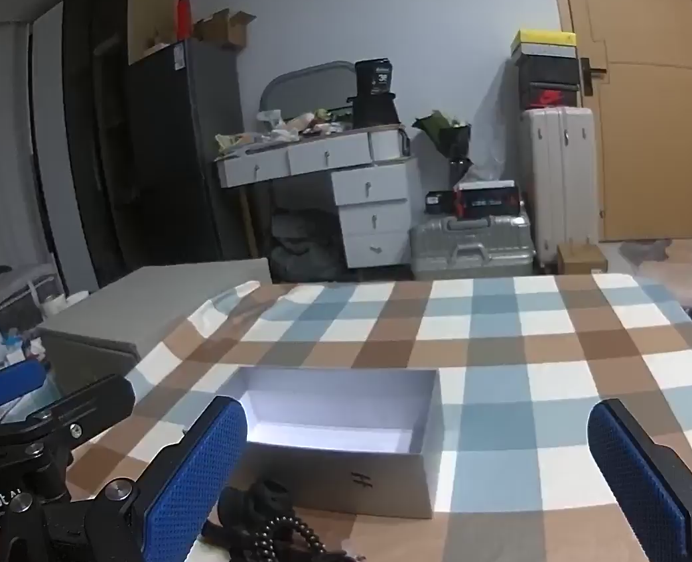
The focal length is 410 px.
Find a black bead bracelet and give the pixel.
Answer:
(284,545)

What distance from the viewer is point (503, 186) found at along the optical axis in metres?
1.382

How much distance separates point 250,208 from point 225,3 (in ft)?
4.472

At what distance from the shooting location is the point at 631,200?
1791 mm

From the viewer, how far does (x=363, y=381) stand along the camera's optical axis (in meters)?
0.325

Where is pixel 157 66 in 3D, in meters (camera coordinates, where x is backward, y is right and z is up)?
(-1.830, -1.069, 1.128)

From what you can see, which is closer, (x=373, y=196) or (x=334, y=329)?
(x=334, y=329)

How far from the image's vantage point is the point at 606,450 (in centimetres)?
8.0

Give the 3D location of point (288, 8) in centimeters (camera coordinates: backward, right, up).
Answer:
(-199.1, -40.7, 156.7)

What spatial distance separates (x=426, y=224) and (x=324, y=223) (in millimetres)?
753

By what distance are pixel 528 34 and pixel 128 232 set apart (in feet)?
8.207

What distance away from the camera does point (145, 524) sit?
2.38 inches

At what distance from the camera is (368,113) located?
1712mm

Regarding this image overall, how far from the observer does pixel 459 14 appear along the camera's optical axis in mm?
1740

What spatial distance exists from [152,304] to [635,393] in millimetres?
704

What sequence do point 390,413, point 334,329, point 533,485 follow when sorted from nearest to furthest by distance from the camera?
1. point 533,485
2. point 390,413
3. point 334,329

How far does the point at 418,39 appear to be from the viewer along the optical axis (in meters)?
1.855

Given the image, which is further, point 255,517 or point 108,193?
point 108,193
